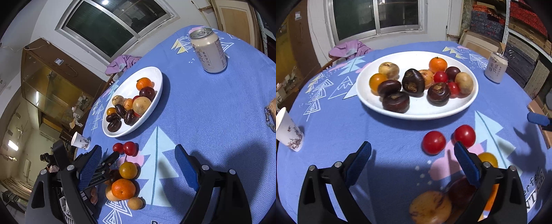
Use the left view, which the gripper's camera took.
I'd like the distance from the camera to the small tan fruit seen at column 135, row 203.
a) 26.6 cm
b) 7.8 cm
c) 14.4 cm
c
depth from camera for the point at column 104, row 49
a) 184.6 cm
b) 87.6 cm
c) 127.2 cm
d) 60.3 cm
c
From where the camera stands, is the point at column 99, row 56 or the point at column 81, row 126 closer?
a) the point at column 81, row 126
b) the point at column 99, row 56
b
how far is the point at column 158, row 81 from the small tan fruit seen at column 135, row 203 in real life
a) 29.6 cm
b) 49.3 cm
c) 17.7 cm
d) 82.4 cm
a
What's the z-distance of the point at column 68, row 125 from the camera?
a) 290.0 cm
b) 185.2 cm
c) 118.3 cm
b
